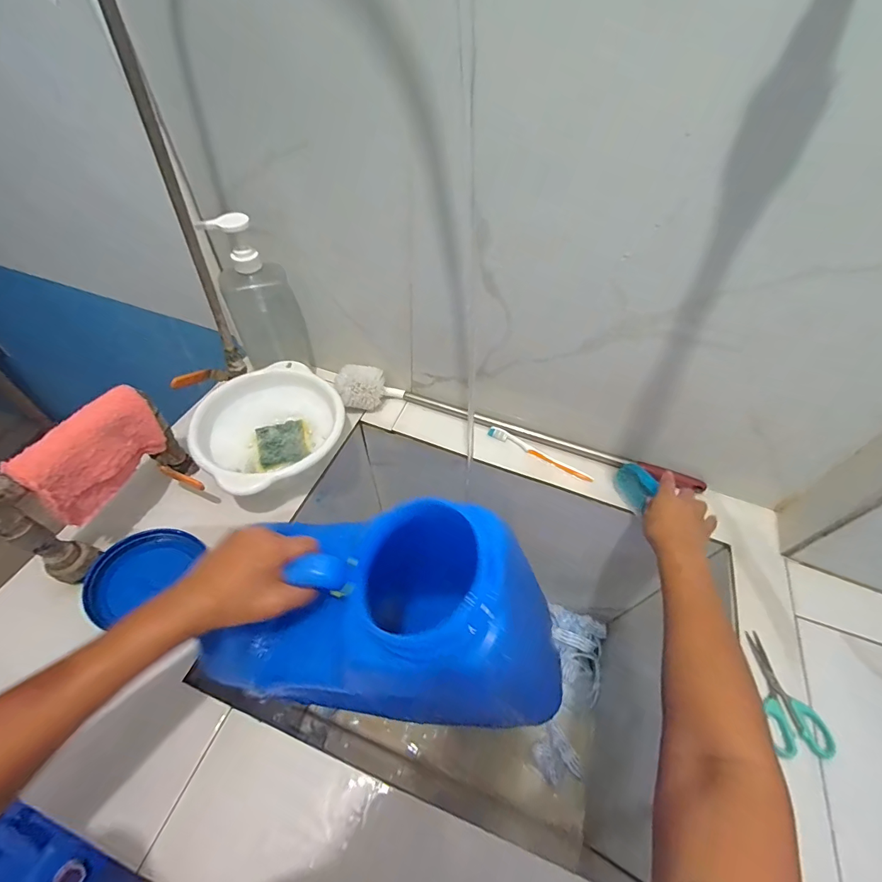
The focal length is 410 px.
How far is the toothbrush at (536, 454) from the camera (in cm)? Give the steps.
Edge pixels: (488, 429), (592, 481)
Real span across the view ≈ 18.7 cm
Apparent span = √((592 - 488)² + (481 - 429)²) = 116 px
Distance from the camera = focal length · real span / apparent span = 410 · 18.7 / 116 = 66.1 cm
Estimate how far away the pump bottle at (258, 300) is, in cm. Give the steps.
Edge pixels: (225, 212), (285, 361)
Real span across the view ≈ 23.5 cm
Apparent span = √((285 - 225)² + (361 - 212)²) = 161 px
Distance from the camera = focal length · real span / apparent span = 410 · 23.5 / 161 = 59.8 cm
